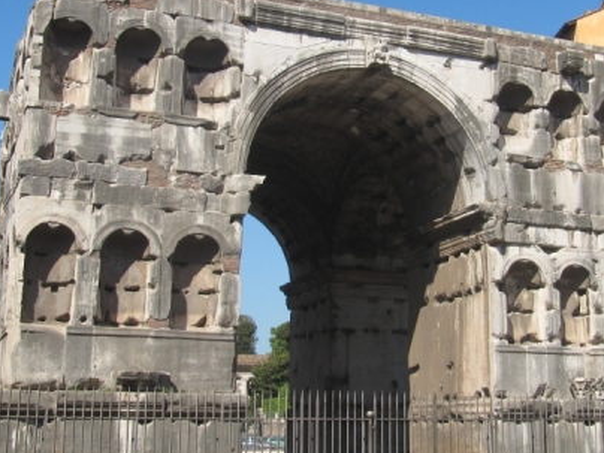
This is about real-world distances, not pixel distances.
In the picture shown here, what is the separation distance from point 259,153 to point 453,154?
502 cm

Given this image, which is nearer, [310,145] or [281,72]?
[281,72]

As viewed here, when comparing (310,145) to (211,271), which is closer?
(211,271)

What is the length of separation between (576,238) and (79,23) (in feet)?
25.5

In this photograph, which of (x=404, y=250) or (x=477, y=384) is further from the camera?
(x=404, y=250)

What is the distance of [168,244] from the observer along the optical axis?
525 inches

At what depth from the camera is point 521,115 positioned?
1593 cm

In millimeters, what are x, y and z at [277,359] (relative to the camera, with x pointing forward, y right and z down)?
(64456, -1487, 8140)

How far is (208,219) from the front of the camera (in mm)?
13544

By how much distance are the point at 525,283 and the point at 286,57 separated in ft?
15.8

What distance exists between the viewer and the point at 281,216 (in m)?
21.2

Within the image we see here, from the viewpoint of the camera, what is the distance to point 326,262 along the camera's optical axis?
64.7 ft

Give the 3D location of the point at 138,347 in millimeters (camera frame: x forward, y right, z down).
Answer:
(12924, -1988, 1472)

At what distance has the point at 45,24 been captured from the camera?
13.4 m

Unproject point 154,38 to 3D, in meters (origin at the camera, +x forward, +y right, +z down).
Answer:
(13.98, -1.96, -2.51)

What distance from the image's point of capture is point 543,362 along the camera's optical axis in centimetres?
1483

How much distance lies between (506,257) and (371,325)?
16.7 ft

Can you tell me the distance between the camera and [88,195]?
43.1ft

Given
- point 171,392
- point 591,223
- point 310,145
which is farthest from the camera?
point 310,145

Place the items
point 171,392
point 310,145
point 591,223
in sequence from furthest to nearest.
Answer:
point 310,145
point 591,223
point 171,392

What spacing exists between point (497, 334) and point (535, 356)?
706mm

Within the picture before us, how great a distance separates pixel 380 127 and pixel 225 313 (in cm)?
497

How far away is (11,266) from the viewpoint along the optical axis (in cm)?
1284
